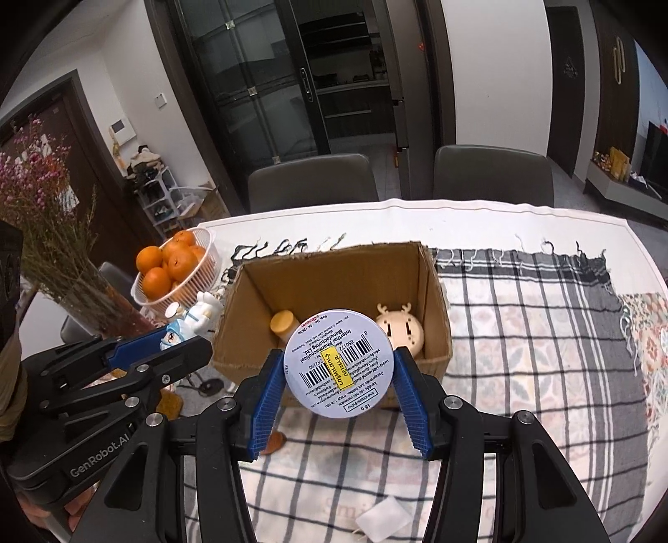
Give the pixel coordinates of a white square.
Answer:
(384, 522)

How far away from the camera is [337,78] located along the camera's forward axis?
2540 millimetres

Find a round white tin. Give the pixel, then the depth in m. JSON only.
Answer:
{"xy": [339, 368], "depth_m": 0.105}

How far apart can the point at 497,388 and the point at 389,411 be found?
156mm

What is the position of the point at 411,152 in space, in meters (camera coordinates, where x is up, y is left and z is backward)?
(0.863, -0.468, -1.432)

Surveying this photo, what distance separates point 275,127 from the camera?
1324 mm

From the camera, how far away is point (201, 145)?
1.345m

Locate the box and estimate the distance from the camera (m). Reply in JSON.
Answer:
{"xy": [246, 368], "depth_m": 0.221}

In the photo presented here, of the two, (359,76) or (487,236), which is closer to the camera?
(487,236)

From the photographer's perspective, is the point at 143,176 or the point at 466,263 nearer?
the point at 466,263

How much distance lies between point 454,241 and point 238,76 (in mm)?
1520

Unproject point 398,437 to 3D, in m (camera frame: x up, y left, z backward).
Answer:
(-0.190, -0.076, -0.280)

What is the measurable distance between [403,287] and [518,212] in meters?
0.429

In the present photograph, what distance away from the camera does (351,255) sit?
0.298m

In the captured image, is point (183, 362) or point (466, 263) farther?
point (466, 263)

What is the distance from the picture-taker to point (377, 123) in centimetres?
270.2

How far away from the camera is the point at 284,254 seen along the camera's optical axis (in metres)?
0.556

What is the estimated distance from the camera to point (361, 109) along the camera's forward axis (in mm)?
2602

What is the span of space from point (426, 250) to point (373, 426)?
0.746ft

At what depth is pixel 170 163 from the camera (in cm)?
141.9
